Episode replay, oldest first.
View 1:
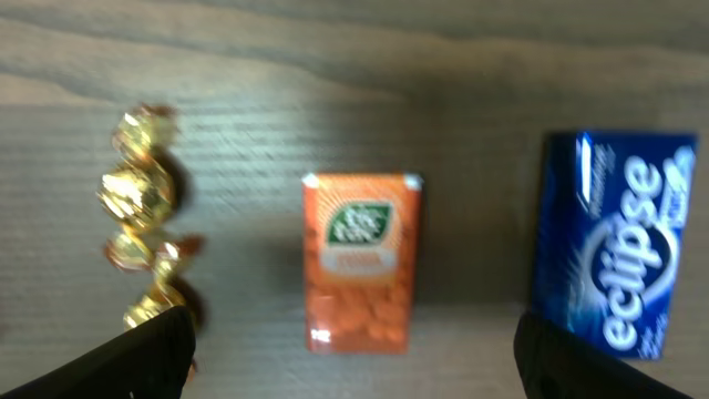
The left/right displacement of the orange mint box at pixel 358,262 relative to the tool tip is 2 millimetres right.
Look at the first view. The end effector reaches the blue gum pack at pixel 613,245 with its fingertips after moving 81 millimetres right, 13 millimetres up and 28 millimetres forward.
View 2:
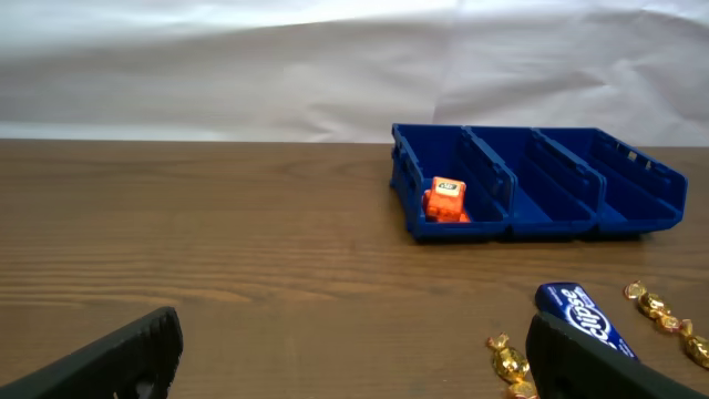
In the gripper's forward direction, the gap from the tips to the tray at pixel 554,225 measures 276 millimetres.
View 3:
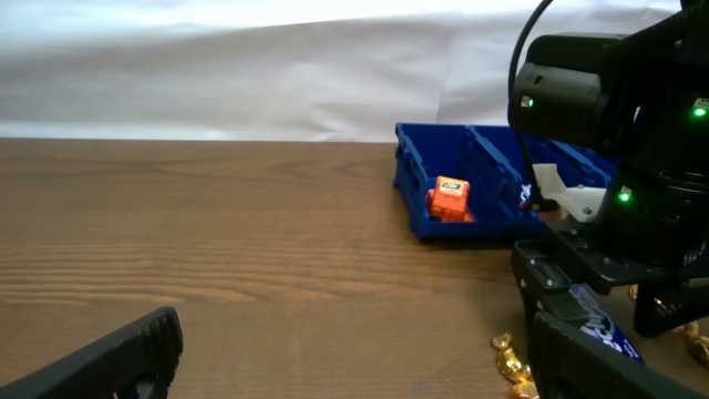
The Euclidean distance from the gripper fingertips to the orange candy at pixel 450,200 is 315 millimetres.
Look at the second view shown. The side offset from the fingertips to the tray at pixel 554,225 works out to 207 millimetres right.
